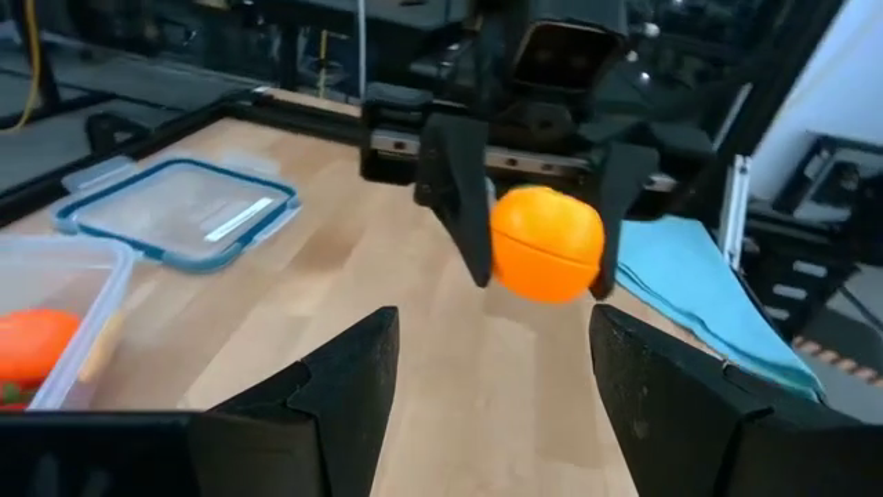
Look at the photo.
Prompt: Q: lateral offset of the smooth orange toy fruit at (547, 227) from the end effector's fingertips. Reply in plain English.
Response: With respect to the gripper tips, the lateral displacement of the smooth orange toy fruit at (547, 227) is 3.2 centimeters to the right.

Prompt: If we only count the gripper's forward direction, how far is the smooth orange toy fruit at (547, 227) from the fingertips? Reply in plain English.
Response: Depth-wise, along the approach, the smooth orange toy fruit at (547, 227) lies in front of the fingers by 8.2 centimeters.

